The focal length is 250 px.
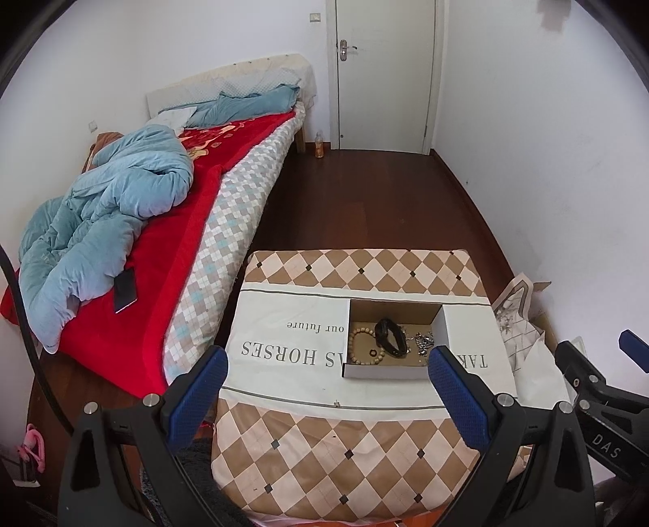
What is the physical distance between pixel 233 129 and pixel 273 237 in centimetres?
78.4

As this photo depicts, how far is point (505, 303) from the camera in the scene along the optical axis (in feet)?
2.249

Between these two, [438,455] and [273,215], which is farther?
[273,215]

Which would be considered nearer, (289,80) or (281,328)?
(281,328)

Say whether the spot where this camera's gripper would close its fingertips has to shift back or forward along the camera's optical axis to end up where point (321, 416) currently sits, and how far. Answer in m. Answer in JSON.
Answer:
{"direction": "forward", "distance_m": 0.231}

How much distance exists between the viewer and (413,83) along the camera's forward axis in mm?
1511

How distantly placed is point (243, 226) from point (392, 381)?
57.5 centimetres

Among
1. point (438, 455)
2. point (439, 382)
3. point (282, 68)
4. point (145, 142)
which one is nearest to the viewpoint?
point (439, 382)

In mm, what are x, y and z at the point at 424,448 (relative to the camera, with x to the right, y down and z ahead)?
(162, 286, 312)

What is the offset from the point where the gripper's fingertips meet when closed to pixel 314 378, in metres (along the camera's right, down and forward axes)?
(-0.021, 0.145, 0.277)

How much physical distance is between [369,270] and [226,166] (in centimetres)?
72.1

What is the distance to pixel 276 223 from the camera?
4.544 feet

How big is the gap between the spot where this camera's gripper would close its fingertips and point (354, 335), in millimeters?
339

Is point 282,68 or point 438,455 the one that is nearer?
point 438,455

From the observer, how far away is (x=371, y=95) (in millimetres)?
1649

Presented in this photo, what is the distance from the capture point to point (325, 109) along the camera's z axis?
5.839ft

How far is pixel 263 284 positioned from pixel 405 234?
97.7cm

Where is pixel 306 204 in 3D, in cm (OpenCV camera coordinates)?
(-11.9, -43.1, 149.3)

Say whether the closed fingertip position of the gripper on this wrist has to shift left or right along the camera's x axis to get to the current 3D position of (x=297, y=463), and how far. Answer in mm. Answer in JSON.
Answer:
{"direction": "left", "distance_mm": 45}

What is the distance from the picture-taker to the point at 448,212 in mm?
1437

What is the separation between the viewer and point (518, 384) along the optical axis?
0.563 metres

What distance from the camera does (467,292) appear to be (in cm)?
51.1

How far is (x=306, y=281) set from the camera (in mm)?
545

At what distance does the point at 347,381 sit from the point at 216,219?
562 millimetres

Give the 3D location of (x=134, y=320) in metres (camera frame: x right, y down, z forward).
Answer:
(-0.414, 0.098, 0.416)

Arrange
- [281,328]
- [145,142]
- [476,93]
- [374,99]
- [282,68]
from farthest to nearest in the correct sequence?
[374,99], [282,68], [476,93], [145,142], [281,328]

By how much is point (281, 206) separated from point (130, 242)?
3.405 feet
